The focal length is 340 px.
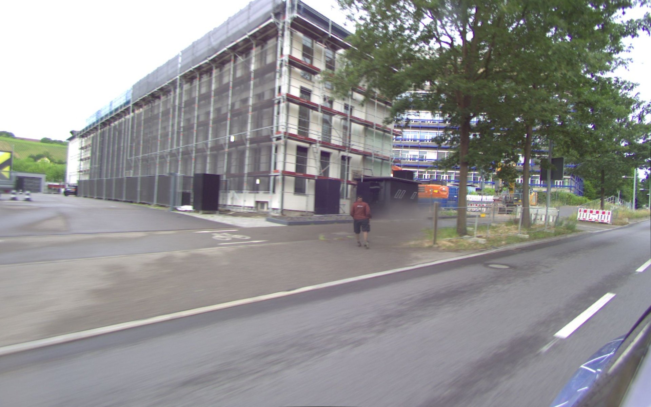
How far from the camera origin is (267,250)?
8251 millimetres

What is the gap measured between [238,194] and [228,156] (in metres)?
2.45

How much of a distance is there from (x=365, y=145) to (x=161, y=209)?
13588 mm

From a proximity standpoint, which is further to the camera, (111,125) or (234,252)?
(111,125)

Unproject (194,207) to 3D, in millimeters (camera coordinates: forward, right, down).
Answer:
(17585, -6642, 373)

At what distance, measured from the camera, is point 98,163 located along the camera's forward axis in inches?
1900

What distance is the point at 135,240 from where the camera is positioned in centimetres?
863

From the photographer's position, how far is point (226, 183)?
21.2 meters

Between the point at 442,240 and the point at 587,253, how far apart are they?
413 centimetres

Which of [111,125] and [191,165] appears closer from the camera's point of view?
[191,165]

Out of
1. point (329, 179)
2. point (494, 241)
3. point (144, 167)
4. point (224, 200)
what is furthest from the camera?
point (144, 167)

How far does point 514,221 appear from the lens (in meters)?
19.4

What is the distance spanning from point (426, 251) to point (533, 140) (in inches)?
453

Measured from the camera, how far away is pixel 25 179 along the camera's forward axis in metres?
64.4

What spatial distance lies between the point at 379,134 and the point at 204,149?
12.8 meters

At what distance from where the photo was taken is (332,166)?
2176cm

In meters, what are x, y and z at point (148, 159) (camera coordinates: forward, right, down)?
(32.86, -16.90, -3.77)

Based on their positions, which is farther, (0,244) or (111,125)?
(111,125)

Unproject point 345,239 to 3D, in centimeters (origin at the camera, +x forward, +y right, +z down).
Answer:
(1032, 74, 119)

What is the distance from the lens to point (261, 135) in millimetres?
19215

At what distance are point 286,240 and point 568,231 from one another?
46.0ft

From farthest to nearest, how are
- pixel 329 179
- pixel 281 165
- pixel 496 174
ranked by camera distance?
pixel 496 174 > pixel 281 165 > pixel 329 179

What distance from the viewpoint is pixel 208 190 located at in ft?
57.2
